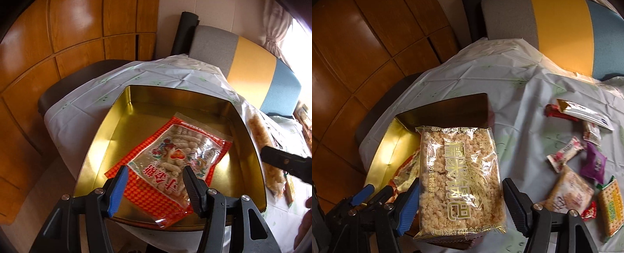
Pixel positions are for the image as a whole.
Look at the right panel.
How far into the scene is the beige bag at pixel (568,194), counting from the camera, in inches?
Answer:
Its depth is about 5.0 inches.
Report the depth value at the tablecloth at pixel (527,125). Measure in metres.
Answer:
Approximately 0.242 metres.
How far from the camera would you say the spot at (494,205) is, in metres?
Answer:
Roughly 0.092 metres.
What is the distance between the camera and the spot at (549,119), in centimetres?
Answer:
About 23.5 centimetres from the camera.
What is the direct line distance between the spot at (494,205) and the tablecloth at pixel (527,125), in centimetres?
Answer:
It comes to 18.9 centimetres.
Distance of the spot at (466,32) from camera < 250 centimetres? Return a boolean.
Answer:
true
